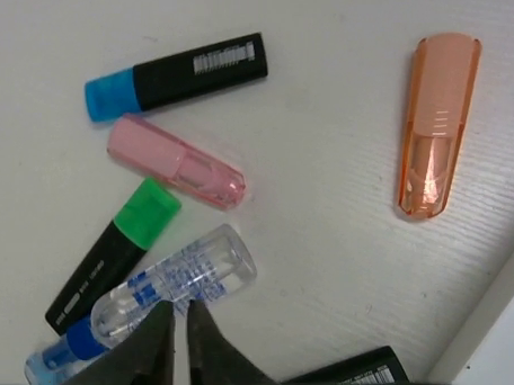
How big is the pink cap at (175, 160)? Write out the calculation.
Actual size ≈ 8.2 cm
Edges: (112, 130), (243, 194)
Size in pixels = sqrt((243 - 112)^2 + (194 - 130)^2) = 146 px
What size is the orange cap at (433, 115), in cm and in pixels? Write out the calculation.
Actual size ≈ 8.4 cm
Edges: (413, 216), (451, 33)
Size in pixels = sqrt((451 - 413)^2 + (216 - 33)^2) = 187 px
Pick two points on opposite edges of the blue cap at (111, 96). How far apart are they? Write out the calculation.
Actual size ≈ 2.4 cm
Edges: (106, 76), (117, 117)
Size in pixels = sqrt((117 - 106)^2 + (117 - 76)^2) = 42 px
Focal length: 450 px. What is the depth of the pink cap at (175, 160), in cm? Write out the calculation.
Depth = focal length * actual size / size in pixels = 450 * 8.2 / 146 = 25.3 cm
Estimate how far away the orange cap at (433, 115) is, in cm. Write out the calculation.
Depth = focal length * actual size / size in pixels = 450 * 8.4 / 187 = 20.2 cm
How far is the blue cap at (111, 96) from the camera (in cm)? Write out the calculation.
Depth = focal length * actual size / size in pixels = 450 * 2.4 / 42 = 25.7 cm
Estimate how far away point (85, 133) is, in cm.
27.2
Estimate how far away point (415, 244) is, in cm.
21.0
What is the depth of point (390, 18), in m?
0.220
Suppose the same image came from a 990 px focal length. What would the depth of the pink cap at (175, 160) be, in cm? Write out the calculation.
Depth = focal length * actual size / size in pixels = 990 * 8.2 / 146 = 55.6 cm
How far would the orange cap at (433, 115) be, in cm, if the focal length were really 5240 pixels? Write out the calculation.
Depth = focal length * actual size / size in pixels = 5240 * 8.4 / 187 = 235.4 cm
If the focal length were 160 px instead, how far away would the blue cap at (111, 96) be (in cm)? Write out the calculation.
Depth = focal length * actual size / size in pixels = 160 * 2.4 / 42 = 9.1 cm
